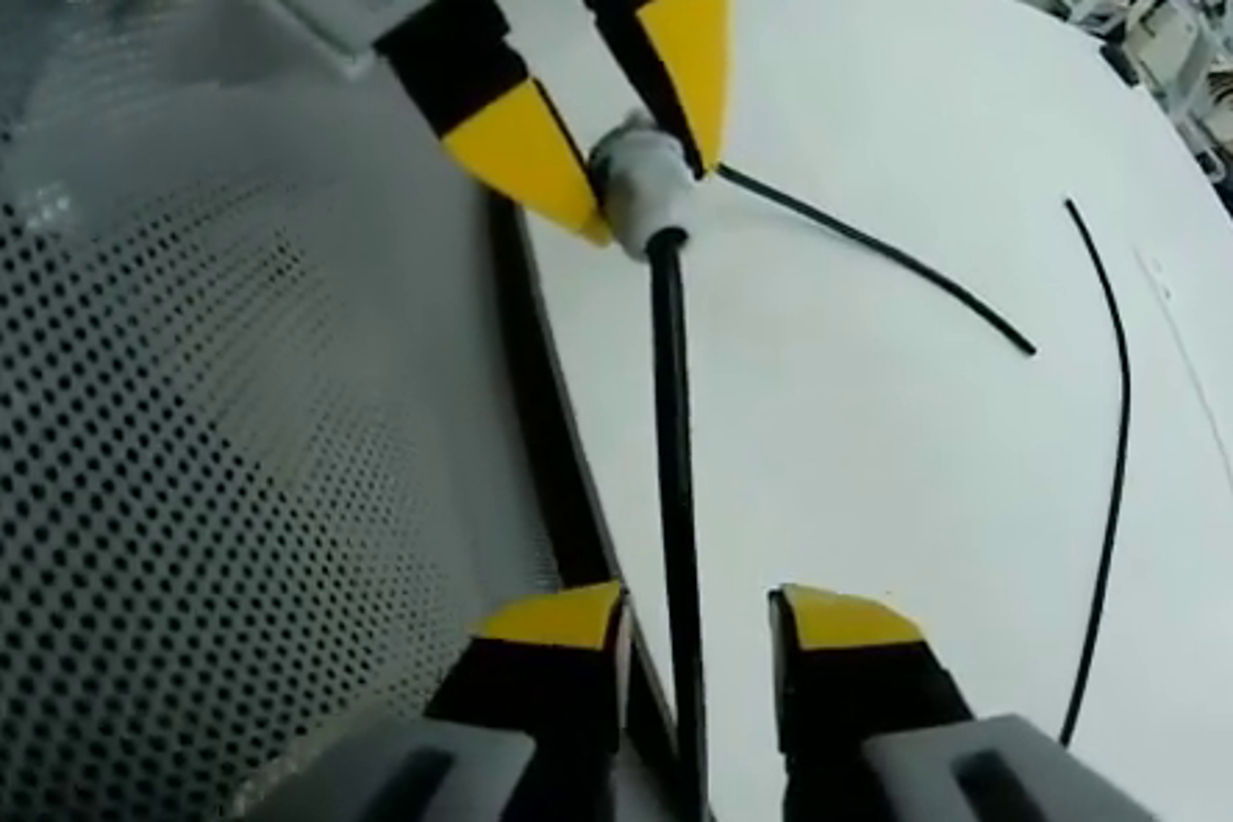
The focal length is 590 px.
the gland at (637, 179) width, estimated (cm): 2.1
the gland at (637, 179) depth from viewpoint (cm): 11.0
